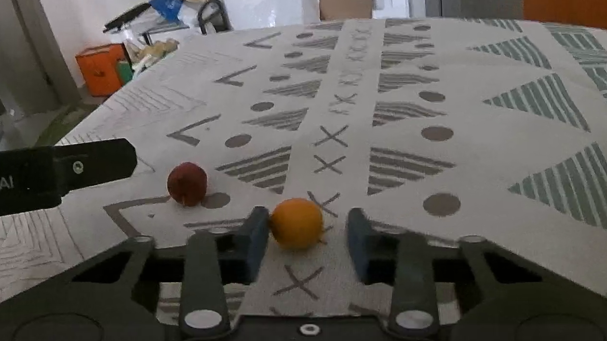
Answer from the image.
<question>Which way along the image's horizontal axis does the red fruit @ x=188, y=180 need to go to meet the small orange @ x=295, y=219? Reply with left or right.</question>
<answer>Right</answer>
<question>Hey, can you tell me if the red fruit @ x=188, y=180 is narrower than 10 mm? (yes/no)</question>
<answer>No</answer>
